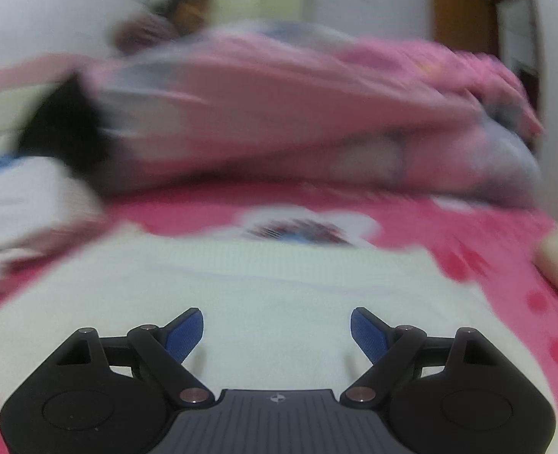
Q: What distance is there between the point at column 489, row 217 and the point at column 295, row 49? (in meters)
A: around 0.461 m
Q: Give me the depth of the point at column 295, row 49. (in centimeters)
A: around 35.8 cm
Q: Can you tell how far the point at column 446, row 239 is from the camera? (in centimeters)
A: around 36.7 cm
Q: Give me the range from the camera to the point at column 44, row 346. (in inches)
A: around 5.7 in
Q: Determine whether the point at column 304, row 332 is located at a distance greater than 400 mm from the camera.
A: no
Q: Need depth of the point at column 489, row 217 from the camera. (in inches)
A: around 17.5 in
